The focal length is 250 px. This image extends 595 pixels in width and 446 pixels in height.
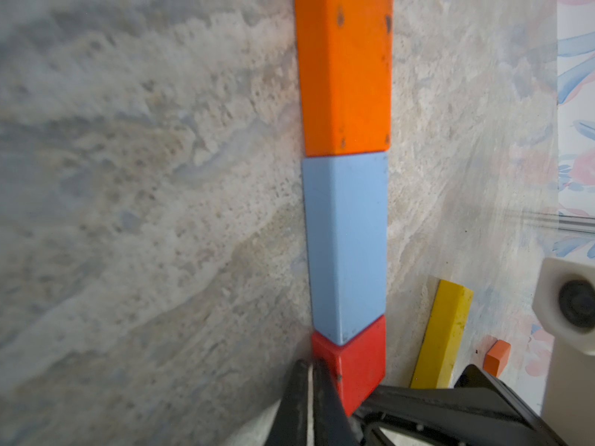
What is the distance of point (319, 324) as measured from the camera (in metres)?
0.092

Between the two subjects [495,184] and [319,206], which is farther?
[495,184]

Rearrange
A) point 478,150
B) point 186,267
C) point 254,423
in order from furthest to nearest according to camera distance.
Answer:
point 478,150 > point 254,423 > point 186,267

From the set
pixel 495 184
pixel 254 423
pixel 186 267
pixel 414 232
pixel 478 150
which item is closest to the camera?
pixel 186 267

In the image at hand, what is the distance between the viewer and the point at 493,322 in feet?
0.981

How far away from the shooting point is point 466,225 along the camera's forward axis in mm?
186

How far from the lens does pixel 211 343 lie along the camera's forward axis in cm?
7.3

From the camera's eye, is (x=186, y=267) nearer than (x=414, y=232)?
Yes

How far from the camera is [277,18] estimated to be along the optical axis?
70 mm

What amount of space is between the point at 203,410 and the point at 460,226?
0.190 meters

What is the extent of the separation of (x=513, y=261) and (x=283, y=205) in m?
0.378

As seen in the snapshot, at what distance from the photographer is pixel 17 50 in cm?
4.4

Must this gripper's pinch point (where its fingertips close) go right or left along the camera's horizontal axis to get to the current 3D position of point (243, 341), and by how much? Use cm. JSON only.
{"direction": "left", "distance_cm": 2.2}

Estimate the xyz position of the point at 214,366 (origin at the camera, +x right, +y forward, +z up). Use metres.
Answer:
(-0.024, 0.074, -0.039)

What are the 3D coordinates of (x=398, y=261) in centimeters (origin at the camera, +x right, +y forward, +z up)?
(5.4, 13.0, -1.9)

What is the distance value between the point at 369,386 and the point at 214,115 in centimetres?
10.7

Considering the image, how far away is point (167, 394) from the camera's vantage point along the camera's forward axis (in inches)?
2.64

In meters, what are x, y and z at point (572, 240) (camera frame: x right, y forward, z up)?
(0.726, 0.615, -0.042)

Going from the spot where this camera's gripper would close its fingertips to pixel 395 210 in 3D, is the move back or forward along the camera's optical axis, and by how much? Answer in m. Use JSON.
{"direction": "forward", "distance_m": 0.027}

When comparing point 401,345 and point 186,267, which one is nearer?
point 186,267

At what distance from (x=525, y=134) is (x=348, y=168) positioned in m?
0.305

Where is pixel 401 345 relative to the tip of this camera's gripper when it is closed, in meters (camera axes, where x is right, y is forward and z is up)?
(0.058, 0.054, -0.018)

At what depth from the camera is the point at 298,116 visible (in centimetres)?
7.9

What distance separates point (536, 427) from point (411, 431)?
57 mm

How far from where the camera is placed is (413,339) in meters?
0.158

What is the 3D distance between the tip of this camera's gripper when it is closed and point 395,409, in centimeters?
4.1

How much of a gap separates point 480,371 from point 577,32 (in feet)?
1.418
